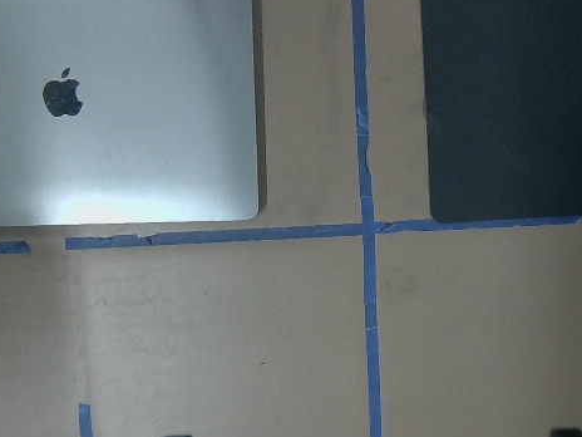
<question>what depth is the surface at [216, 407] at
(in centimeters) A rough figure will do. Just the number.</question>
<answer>50</answer>
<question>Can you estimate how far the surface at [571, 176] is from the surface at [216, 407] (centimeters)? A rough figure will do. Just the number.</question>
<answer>36</answer>
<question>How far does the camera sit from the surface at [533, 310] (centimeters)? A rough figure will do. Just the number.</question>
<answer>48</answer>
